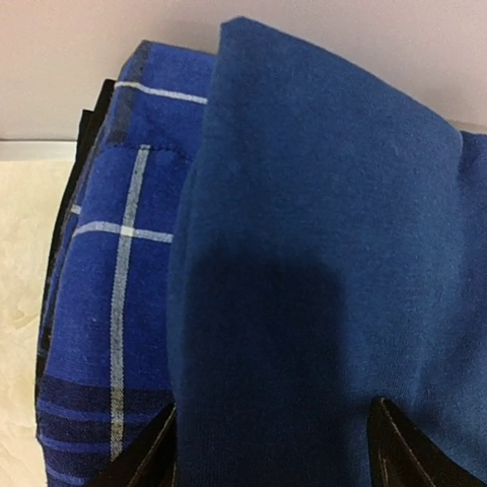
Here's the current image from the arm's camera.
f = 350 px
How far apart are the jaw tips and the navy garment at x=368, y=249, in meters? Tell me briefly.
That's about 0.058 meters.

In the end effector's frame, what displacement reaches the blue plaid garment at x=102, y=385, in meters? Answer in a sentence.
The move is 0.053 meters to the left, 0.010 meters up and 0.001 meters forward.

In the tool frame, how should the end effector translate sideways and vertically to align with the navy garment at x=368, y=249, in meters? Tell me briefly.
You'd move 0.027 meters to the right and 0.042 meters up.

